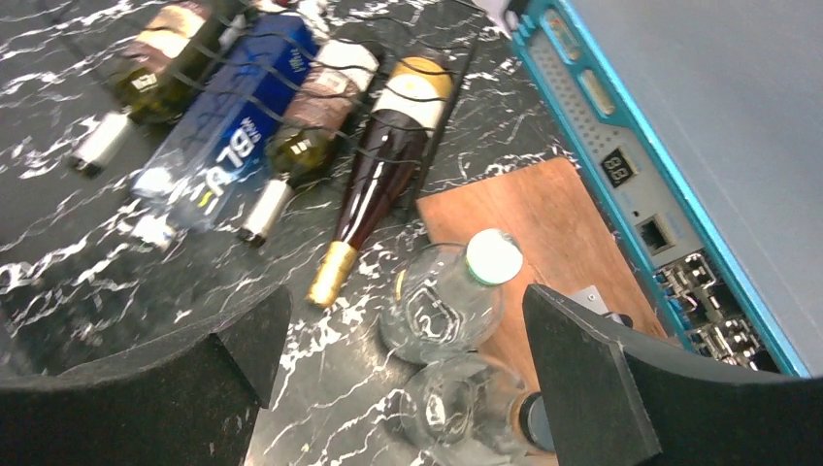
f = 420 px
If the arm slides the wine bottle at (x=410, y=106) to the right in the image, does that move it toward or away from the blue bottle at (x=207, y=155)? away from
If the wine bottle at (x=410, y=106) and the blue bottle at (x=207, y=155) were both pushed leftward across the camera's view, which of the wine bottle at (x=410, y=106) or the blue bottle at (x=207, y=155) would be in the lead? the blue bottle
